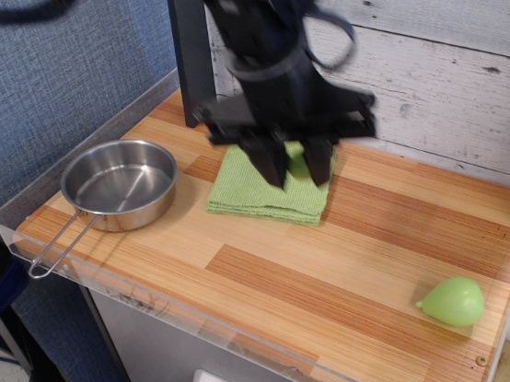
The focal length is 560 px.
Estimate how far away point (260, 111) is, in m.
0.301
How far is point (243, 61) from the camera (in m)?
0.271
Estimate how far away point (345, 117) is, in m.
0.322
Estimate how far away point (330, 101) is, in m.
0.306
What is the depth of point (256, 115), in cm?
30.4
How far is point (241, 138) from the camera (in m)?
0.326
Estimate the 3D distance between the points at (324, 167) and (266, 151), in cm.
3.7
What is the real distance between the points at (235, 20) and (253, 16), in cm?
1.3
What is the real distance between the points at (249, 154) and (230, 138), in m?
0.016
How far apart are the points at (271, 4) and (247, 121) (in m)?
0.089
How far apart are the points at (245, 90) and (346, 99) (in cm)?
5.6
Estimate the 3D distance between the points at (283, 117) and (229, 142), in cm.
5.0
